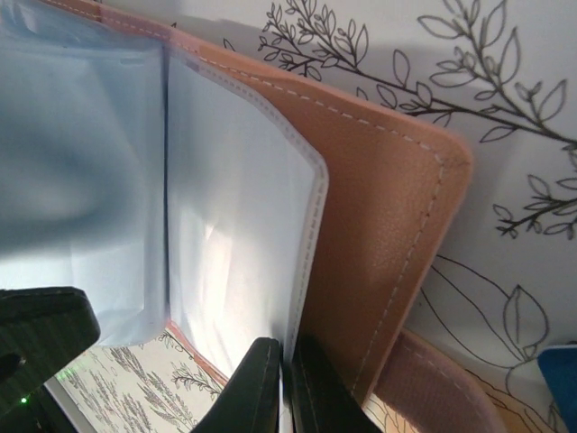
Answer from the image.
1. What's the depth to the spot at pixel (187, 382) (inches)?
6.2 inches
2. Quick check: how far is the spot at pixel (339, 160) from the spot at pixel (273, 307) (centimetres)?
4.1 centimetres
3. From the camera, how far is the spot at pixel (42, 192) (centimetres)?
9.6 centimetres
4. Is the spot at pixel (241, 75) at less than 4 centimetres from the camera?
no
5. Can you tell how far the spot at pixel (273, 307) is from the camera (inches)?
3.7 inches
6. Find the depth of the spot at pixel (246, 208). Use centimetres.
9.0 centimetres
